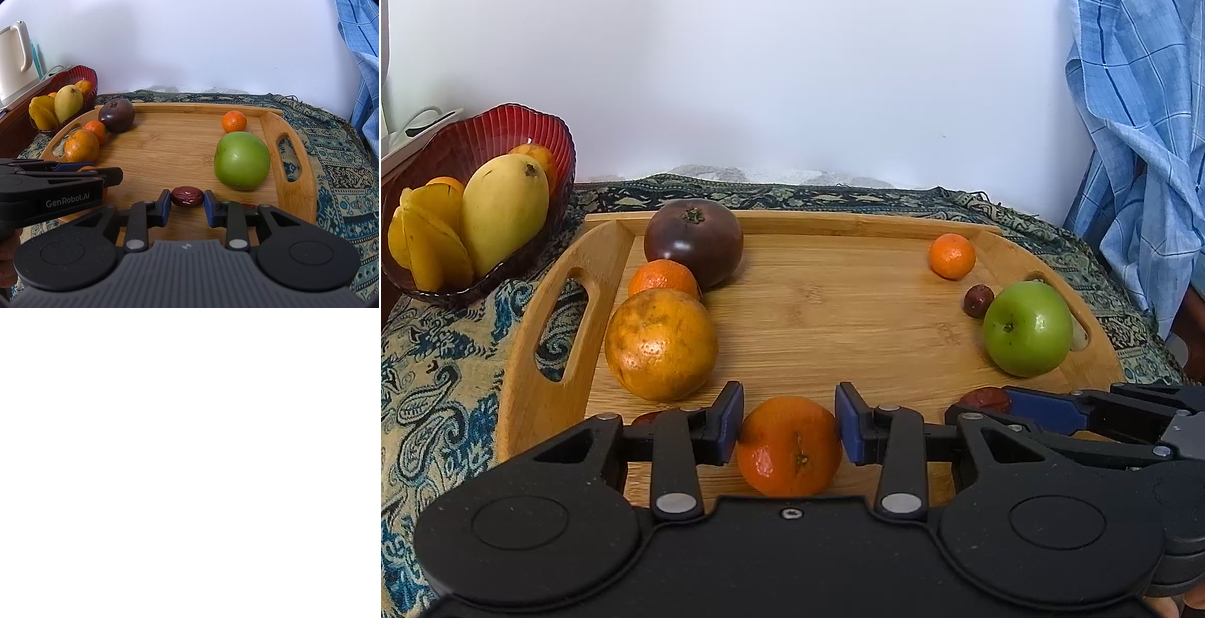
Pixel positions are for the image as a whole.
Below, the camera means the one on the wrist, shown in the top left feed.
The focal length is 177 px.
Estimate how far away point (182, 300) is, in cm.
3.3
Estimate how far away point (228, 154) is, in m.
0.155
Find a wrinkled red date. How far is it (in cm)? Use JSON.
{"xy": [187, 197], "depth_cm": 14.2}
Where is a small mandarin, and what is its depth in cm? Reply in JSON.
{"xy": [233, 122], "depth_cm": 24.3}
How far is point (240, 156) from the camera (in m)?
0.150
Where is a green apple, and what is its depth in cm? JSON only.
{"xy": [241, 161], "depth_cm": 14.9}
